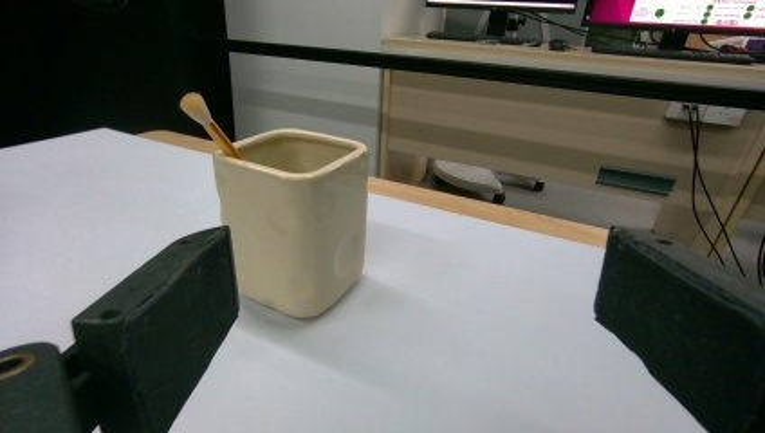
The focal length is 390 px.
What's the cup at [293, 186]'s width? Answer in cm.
9.0cm.
